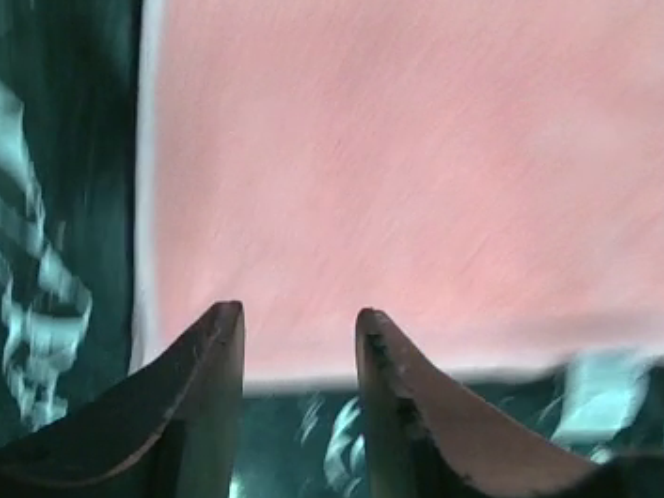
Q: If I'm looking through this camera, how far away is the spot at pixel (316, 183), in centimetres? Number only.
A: 24.6
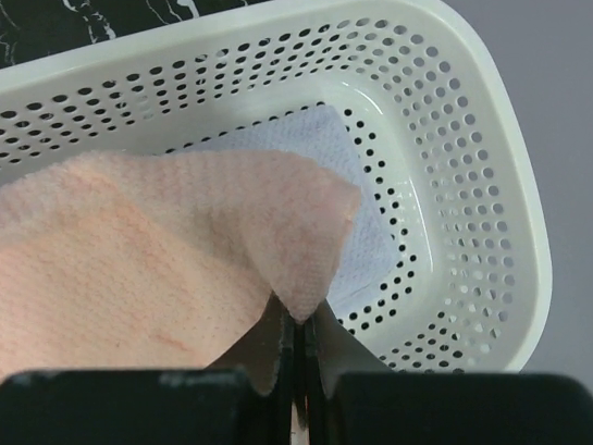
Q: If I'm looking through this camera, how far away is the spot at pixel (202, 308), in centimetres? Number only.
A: 17.5
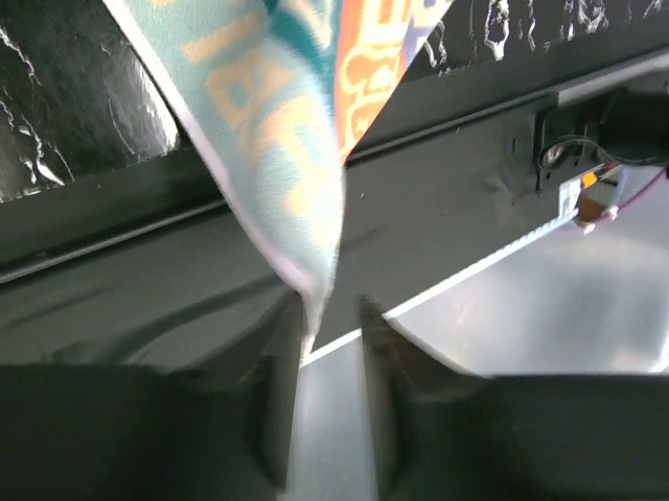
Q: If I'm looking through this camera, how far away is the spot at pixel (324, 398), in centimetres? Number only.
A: 32.3
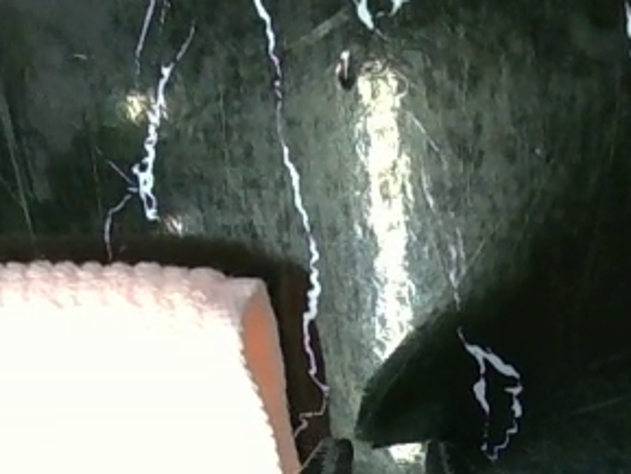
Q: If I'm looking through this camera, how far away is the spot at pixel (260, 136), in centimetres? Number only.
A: 14.2
